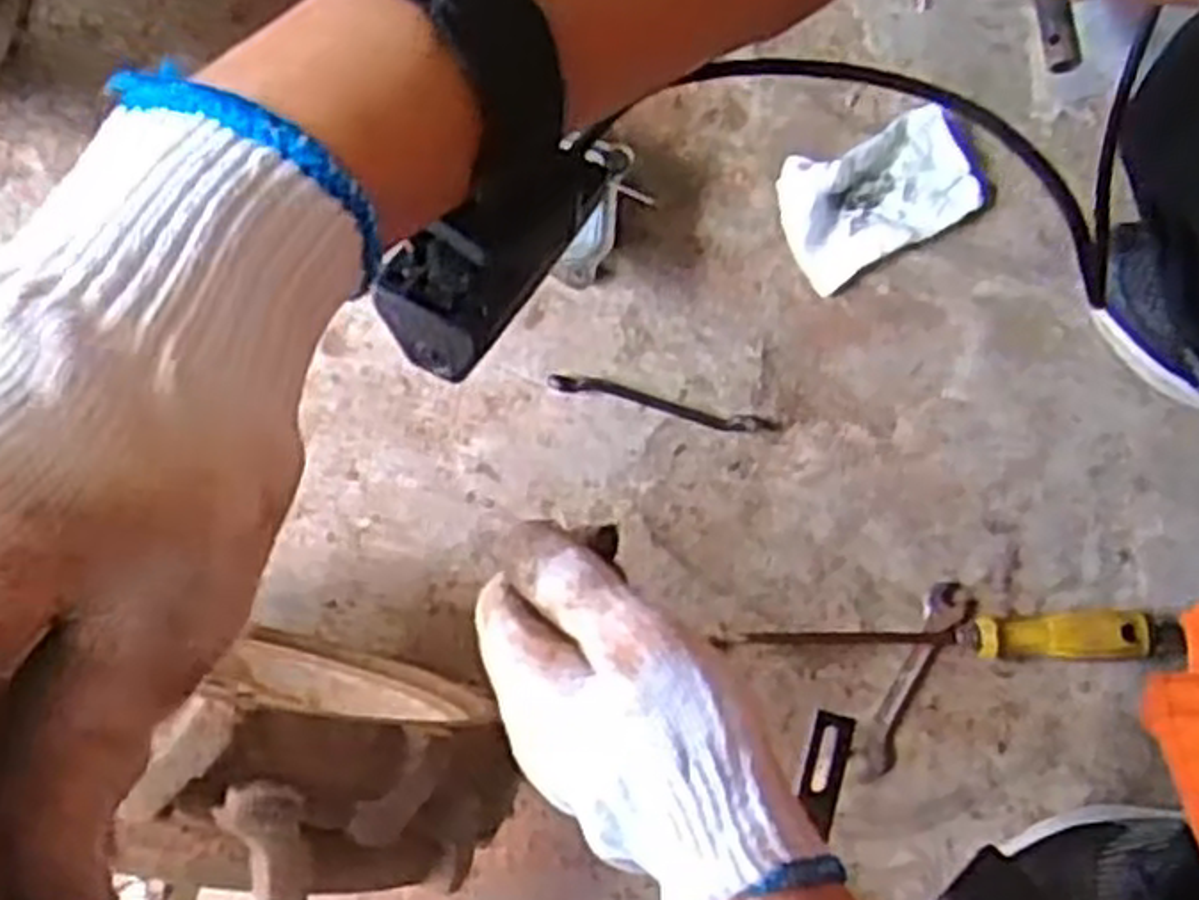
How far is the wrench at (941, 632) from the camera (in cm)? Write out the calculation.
Opposite edges: (960, 582), (866, 782)
Actual span parallel to the image plane ≈ 14.6 cm
Span in the image = √((960 - 866)² + (782 - 582)²) = 221 px
Focal length ≈ 1200 px
Depth = focal length · actual span / span in the image = 1200 · 14.6 / 221 = 79.3 cm
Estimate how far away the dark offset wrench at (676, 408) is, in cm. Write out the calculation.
Opposite edges: (548, 378), (778, 432)
Actual span parallel to the image plane ≈ 16.4 cm
Span in the image = √((778 - 548)² + (432 - 378)²) = 236 px
Depth = focal length · actual span / span in the image = 1200 · 16.4 / 236 = 83.4 cm
